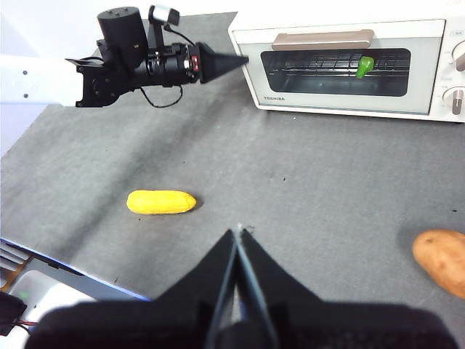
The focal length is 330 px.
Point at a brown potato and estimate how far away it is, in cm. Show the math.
Position in the image: (444, 262)
Edge pixels: (438, 229), (438, 285)
Apparent size = 285 − 229 = 56 px
Physical size ≈ 6.5 cm
Distance = focal length × physical size / apparent size = 330 × 6.5 / 56 = 38.3 cm
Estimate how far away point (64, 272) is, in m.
0.60
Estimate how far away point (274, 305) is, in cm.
7.3
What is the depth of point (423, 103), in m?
0.49
